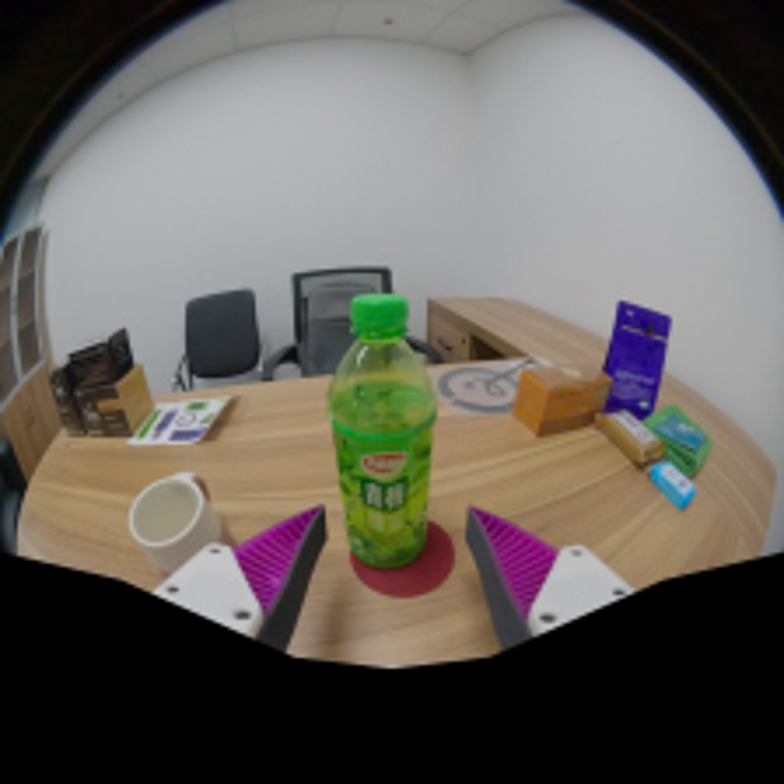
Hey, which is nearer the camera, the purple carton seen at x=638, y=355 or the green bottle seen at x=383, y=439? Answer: The green bottle is closer.
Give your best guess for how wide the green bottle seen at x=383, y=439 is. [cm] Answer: 5.4 cm, roughly.
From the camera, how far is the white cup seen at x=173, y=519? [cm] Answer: Approximately 19.2 cm.
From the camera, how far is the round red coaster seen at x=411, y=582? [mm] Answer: Maybe 204 mm.
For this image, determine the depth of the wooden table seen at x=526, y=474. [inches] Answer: Around 12.5 in.
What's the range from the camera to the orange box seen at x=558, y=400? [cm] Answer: Around 35.8 cm.
